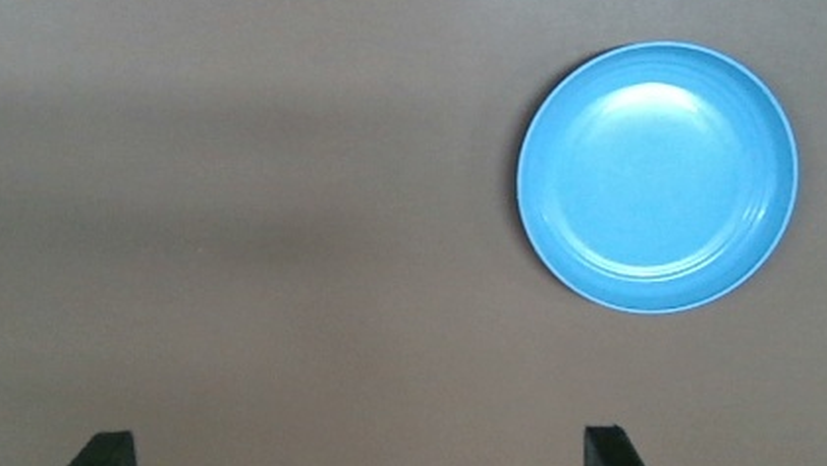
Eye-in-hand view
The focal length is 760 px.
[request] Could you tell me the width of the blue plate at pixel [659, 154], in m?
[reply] 0.197
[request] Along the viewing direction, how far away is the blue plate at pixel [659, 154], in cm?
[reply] 55.2
